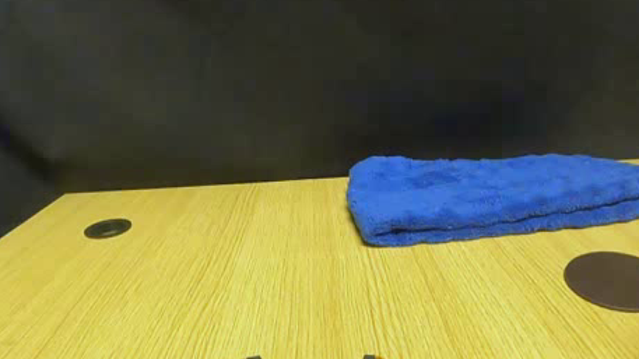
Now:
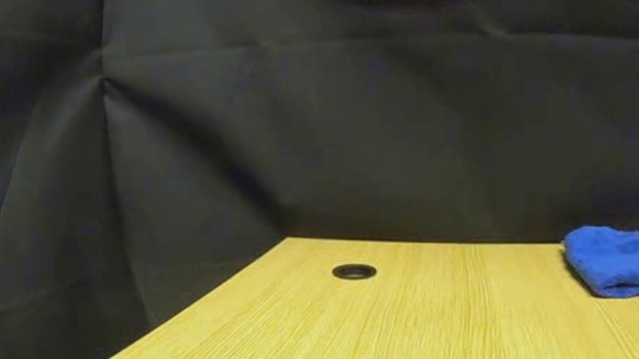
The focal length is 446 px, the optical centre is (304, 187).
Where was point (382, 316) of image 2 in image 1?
[107, 282]
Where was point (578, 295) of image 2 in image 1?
[346, 244]
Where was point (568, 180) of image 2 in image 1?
[347, 111]
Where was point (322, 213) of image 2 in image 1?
[95, 162]
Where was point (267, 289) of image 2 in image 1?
[11, 259]
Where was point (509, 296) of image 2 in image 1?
[261, 249]
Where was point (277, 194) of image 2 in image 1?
[43, 149]
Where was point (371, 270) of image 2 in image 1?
[126, 225]
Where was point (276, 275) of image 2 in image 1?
[28, 241]
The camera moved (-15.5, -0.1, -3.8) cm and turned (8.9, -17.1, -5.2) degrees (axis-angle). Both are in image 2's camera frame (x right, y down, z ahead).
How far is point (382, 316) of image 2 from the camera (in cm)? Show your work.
Match in image 1: (107, 282)
Lens distortion: too large to triangulate
Estimated depth ≈ 43.1 cm
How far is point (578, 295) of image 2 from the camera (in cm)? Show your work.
Match in image 1: (346, 244)
Lens distortion: too large to triangulate
Estimated depth ≈ 42.4 cm
